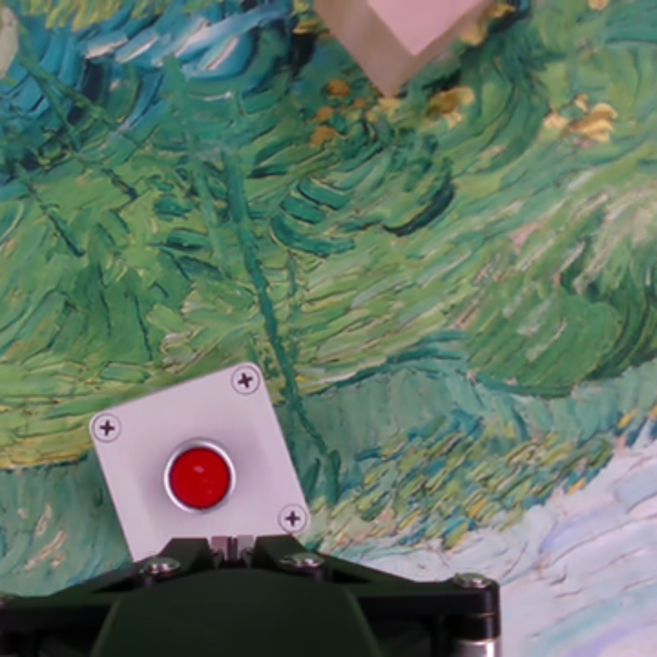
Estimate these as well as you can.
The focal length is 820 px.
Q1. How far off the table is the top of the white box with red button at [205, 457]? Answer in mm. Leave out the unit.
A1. 91

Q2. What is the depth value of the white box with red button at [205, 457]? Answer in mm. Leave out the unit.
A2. 327

